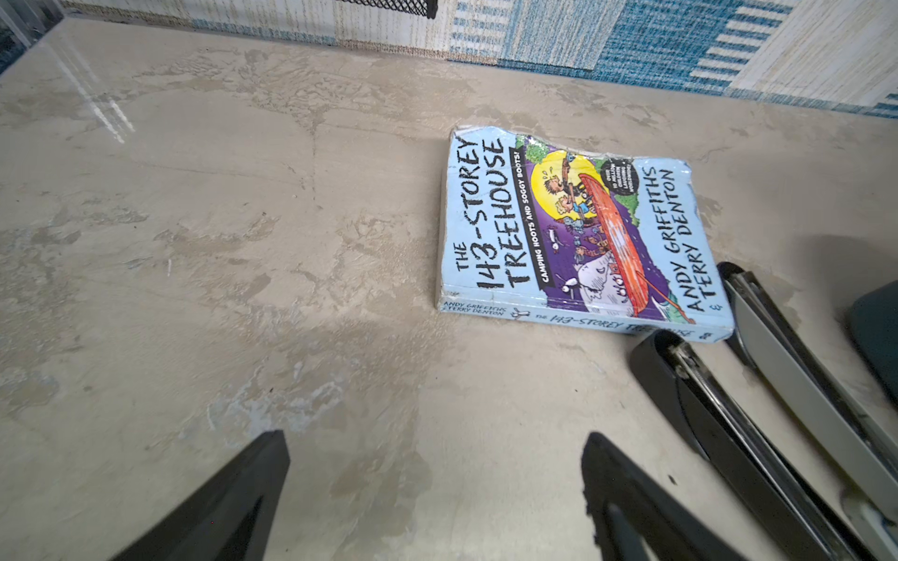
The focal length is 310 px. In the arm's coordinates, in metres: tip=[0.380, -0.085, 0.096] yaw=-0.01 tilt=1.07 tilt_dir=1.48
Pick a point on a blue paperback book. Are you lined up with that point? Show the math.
Blue paperback book: at (573, 228)
Where the gripper would land if lowered straight down: (406, 472)
Error right in the image ≈ 0.112 m
Error up in the image ≈ 0.137 m
Image right, in the arm's axes = (cos(yaw), sin(yaw)) = (cos(-0.01), sin(-0.01)) = (1.000, -0.010)
Image up, in the arm's axes = (-sin(yaw), cos(yaw)) = (0.010, 1.000)
Move = error right × image right + error up × image up = 0.112 × (1.000, -0.010) + 0.137 × (0.010, 1.000) = (0.113, 0.136) m
New position = tip + move = (0.380, -0.085) + (0.113, 0.136) = (0.493, 0.051) m
Distance to move = √(0.113² + 0.136²) = 0.177 m
Lined up (within 0.02 m)? 0.177 ≥ 0.02, so no
